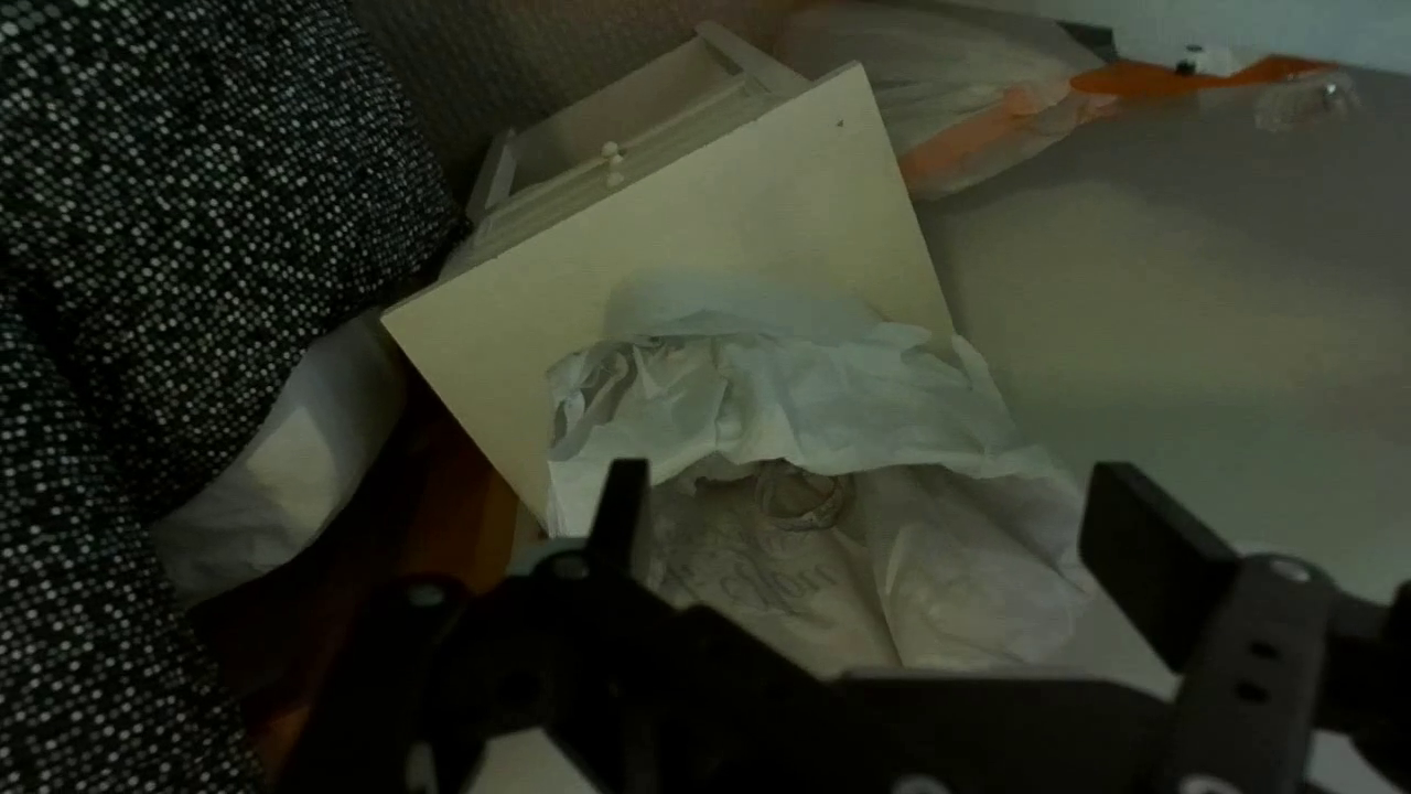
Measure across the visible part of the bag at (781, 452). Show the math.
Physical size ≈ 30.2 cm
Opposite edges: (577, 352), (1085, 602)
Apparent size = √((1085 - 577)² + (602 - 352)²) = 566 px
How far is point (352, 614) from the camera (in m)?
0.629
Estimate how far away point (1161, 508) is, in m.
0.137
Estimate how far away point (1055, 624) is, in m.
0.438
